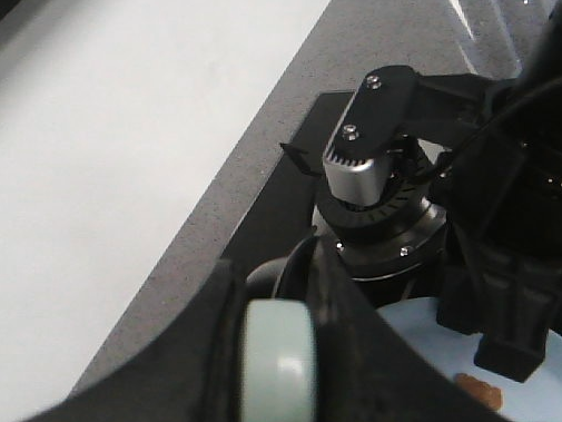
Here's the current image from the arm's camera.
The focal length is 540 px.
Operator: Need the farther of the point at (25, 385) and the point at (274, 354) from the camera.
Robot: The point at (25, 385)
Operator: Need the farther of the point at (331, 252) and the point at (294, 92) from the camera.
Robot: The point at (294, 92)
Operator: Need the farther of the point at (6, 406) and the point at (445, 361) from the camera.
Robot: The point at (6, 406)
